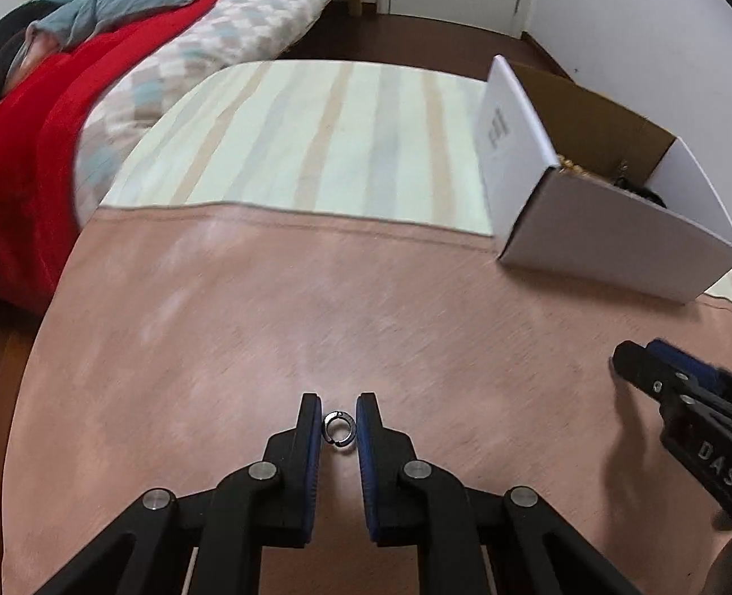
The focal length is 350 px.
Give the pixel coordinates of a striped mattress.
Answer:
(323, 137)

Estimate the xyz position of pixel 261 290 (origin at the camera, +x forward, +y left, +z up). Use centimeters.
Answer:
(16.2, 5.0, 0.4)

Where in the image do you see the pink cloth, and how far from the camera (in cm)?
(232, 336), 15.0 cm

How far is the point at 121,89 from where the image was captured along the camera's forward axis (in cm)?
21.2

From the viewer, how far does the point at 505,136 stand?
0.168 m

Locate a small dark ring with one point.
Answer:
(336,427)

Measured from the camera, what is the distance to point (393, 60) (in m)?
1.218

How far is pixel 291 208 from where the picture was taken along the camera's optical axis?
0.187 meters

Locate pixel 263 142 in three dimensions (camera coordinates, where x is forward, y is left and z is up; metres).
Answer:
(0.216, 0.069, 0.109)

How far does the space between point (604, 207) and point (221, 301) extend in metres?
0.187

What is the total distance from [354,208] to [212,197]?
8.7cm

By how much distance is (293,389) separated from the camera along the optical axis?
0.461ft

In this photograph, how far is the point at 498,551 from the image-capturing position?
0.057 meters

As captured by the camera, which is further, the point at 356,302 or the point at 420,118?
the point at 420,118

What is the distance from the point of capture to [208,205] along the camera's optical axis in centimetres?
18.7

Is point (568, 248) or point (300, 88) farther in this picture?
point (300, 88)

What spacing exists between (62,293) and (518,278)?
26.9 cm

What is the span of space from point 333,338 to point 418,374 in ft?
0.134

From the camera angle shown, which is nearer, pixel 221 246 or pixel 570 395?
pixel 570 395

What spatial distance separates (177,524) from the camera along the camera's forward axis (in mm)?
54
